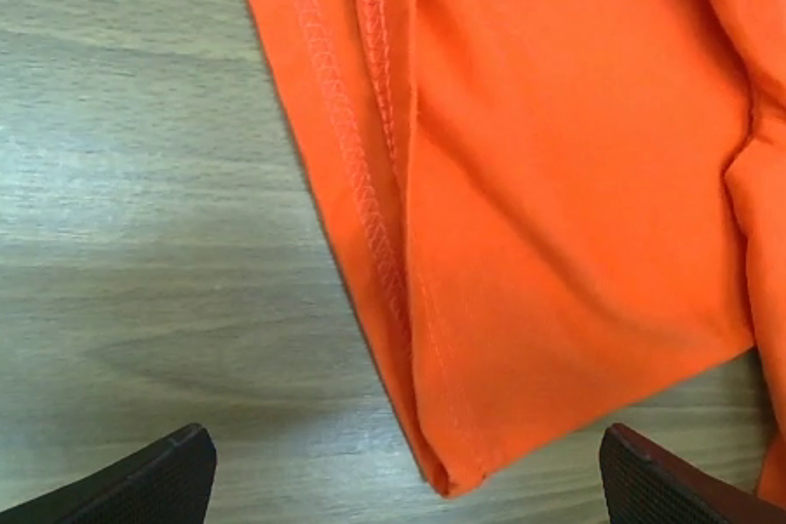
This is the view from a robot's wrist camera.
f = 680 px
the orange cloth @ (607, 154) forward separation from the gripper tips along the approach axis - 0.116 m
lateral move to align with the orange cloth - right: 0.065 m
